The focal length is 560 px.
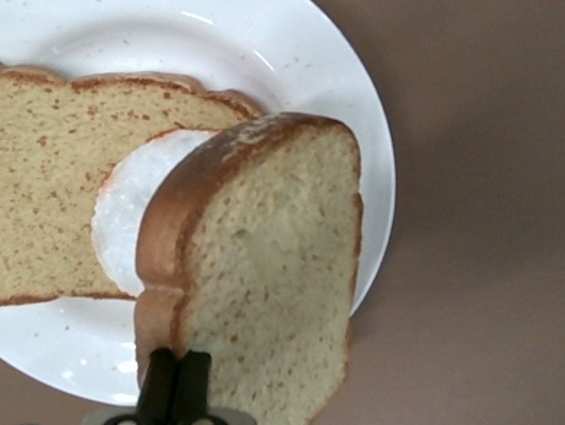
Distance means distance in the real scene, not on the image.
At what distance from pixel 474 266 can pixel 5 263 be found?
0.23m

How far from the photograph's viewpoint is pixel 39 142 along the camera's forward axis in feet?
0.75

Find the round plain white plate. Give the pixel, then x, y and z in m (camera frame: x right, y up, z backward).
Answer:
(230, 2), at (-0.021, 0.085, -0.222)

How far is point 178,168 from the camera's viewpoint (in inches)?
6.32

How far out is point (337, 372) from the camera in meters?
0.22

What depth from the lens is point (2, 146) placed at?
0.23 meters

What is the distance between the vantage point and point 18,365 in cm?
27.4

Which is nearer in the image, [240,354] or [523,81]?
[240,354]

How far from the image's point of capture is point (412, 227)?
0.29m

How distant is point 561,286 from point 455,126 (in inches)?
4.22

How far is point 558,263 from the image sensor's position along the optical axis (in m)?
0.30

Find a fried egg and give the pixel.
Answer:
[133,223]

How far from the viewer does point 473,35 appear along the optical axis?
0.851 feet

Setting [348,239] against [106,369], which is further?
[106,369]

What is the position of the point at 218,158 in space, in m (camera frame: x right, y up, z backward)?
(-0.018, 0.015, -0.157)

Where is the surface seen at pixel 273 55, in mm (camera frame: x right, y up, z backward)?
(-4, 67, -236)

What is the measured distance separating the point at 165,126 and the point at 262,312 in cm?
10.5

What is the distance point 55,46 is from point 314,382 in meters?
0.17

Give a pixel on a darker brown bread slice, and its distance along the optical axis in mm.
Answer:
[35, 181], 236 mm

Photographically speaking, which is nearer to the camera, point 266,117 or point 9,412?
point 266,117
